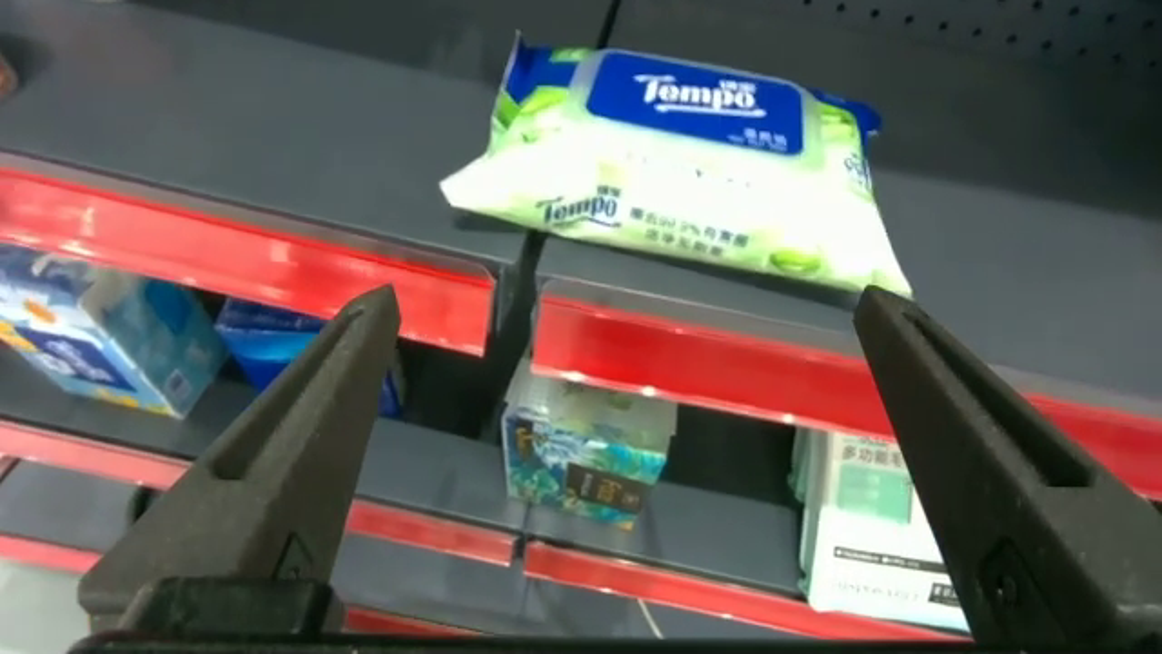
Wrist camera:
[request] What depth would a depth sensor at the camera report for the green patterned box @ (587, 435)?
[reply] 45.9 cm
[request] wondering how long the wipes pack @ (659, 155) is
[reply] 17.8 cm
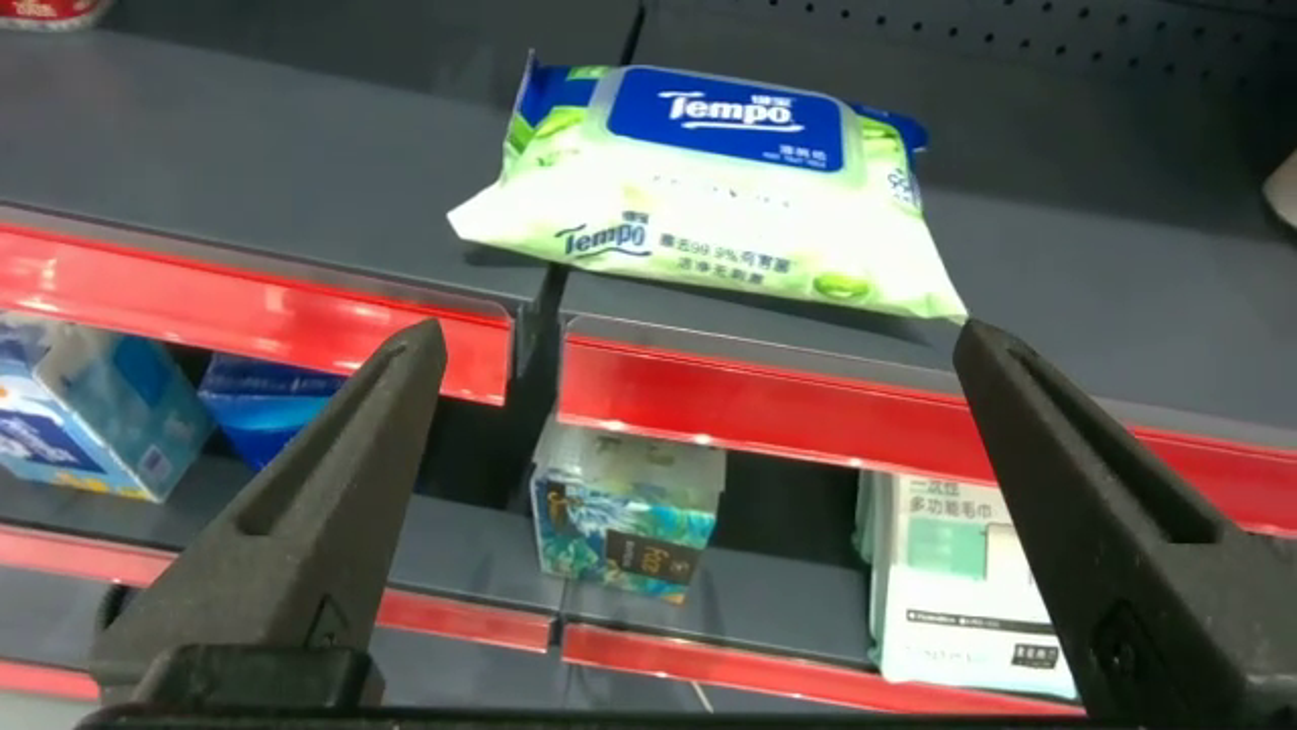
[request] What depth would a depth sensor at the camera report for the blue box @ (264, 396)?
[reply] 55.7 cm
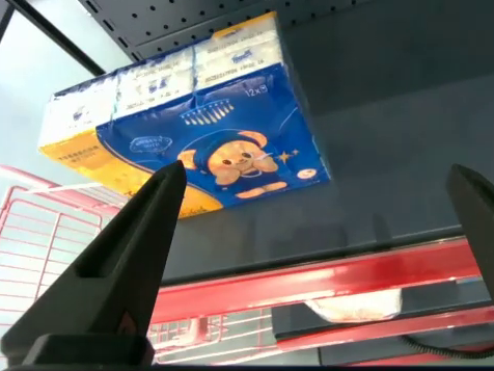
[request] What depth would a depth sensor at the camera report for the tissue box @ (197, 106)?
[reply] 19.4 cm
